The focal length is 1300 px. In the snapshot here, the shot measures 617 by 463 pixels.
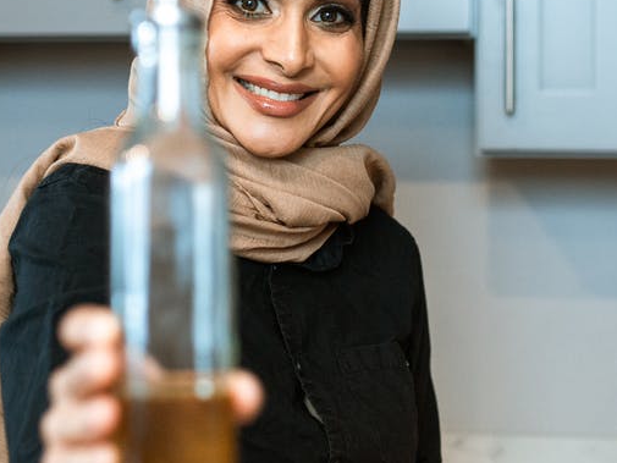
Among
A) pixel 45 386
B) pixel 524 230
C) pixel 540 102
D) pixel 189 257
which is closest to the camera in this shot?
pixel 189 257

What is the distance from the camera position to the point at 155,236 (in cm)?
44

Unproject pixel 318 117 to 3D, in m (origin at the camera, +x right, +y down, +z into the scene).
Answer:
(0.01, -0.10, 1.16)

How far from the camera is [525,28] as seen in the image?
1.64 m

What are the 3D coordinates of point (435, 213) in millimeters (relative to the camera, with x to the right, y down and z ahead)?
(196, -28, 2018)

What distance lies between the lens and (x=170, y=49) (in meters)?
0.44

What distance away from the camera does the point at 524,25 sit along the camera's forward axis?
1.64 meters

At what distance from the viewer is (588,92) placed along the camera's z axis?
1.63 metres

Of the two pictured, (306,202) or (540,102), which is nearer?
(306,202)

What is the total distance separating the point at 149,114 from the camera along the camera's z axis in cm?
44

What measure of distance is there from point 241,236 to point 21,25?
2.53 ft

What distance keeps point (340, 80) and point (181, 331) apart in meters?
0.75

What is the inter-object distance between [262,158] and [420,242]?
898 mm

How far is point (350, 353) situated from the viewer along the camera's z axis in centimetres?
114

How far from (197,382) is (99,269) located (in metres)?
0.42

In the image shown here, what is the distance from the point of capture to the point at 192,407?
43 centimetres

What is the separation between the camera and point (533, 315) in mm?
2021

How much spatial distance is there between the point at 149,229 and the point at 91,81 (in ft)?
5.49

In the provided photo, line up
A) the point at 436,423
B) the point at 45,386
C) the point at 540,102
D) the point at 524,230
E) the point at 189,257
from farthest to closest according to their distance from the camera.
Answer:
the point at 524,230 > the point at 540,102 > the point at 436,423 > the point at 45,386 > the point at 189,257

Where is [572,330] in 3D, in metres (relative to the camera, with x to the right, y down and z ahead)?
(0.41, 0.15, 2.02)

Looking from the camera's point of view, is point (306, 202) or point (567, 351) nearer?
point (306, 202)

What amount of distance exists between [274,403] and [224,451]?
61 centimetres

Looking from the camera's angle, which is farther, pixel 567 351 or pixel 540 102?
pixel 567 351
